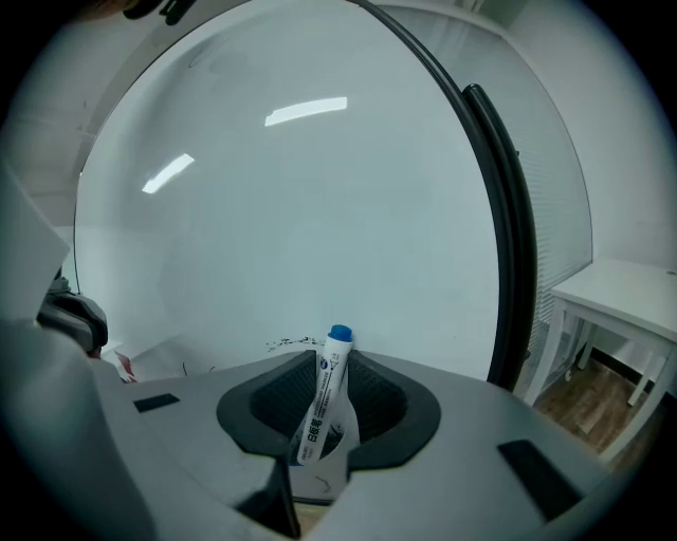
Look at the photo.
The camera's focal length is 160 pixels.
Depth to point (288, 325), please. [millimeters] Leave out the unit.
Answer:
101
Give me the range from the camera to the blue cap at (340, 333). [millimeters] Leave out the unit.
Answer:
101
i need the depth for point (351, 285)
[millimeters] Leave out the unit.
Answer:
96
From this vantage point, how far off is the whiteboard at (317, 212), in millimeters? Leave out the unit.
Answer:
92
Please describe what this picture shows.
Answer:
A fisheye view shows a gripper holding a white marker with a blue end in front of a large whiteboard, with a white table standing on a wood-patterned floor to the right.
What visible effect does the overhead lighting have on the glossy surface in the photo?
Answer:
It produces bright, elongated reflections.
